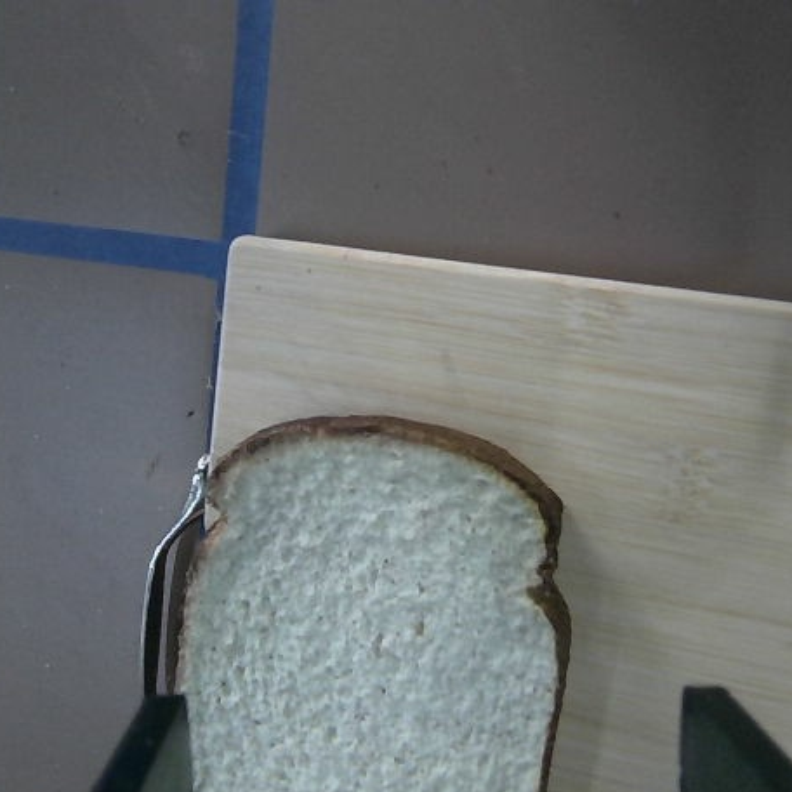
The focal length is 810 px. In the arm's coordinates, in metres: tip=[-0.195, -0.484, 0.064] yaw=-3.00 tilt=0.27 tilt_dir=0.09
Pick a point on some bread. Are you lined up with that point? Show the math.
Bread: at (372, 667)
Spot straight below the gripper: (460, 636)
Error right in the picture: about -0.024 m
Error up in the picture: about -0.011 m
Picture right, in the arm's axes = (cos(yaw), sin(yaw)) = (cos(-3.00), sin(-3.00)) = (-0.990, -0.141)
Picture up, in the arm's axes = (-sin(yaw), cos(yaw)) = (0.141, -0.990)
Move = error right * picture right + error up * picture up = -0.024 * (-0.990, -0.141) + (-0.011) * (0.141, -0.990) = (0.022, 0.014) m
Goal = tip + move = (-0.195, -0.484) + (0.022, 0.014) = (-0.173, -0.470) m
Length of the move = sqrt(0.022^2 + 0.014^2) = 0.026 m
Lined up (within 0.02 m)? 0.026 >= 0.02, so no
